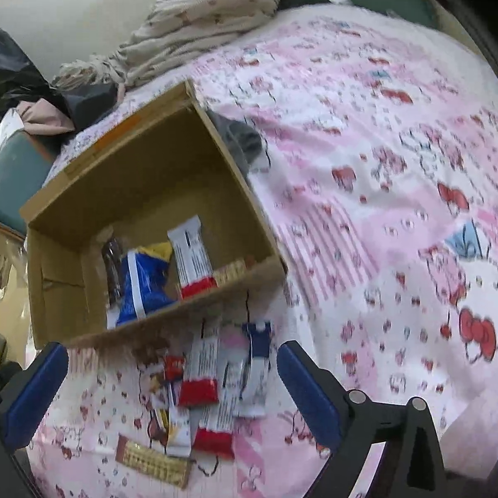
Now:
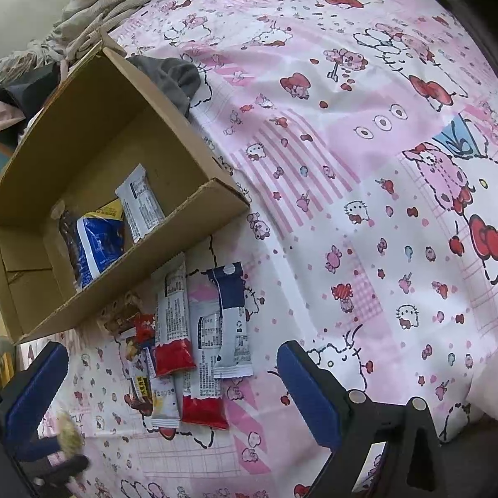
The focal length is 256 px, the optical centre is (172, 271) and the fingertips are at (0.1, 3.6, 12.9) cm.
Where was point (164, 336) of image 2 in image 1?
[195, 373]
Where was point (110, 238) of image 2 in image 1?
[155, 276]
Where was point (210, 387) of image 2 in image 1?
[226, 422]
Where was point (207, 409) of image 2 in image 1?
[219, 441]
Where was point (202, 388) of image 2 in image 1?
[219, 423]
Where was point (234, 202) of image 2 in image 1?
[279, 272]
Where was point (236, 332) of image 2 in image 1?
[259, 379]
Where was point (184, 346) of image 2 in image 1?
[212, 384]
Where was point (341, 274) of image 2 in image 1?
[351, 344]
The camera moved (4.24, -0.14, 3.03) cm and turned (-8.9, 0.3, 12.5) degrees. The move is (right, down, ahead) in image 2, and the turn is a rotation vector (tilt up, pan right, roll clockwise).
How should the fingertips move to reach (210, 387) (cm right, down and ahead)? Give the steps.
Match in image 1: (226, 422)
Lens distortion: too large to triangulate
Depth ≈ 18.5 cm
Right of the camera ≈ 3.0 cm
Down from the camera ≈ 9.1 cm
From the fingertips = (right, down, depth) − fingertips = (3.0, 9.1, 18.5) − (0.1, 3.6, 12.9) = (2.9, 5.5, 5.6) cm
Between the fingers? no
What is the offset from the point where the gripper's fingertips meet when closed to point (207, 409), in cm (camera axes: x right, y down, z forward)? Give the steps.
Match in image 1: (219, 441)
Lens distortion: too large to triangulate
Depth ≈ 18.1 cm
Right of the camera ≈ 2.8 cm
Down from the camera ≈ 11.0 cm
From the fingertips = (right, down, depth) − fingertips = (2.8, 11.0, 18.1) − (0.1, 3.6, 12.9) = (2.7, 7.4, 5.2) cm
Between the fingers? no
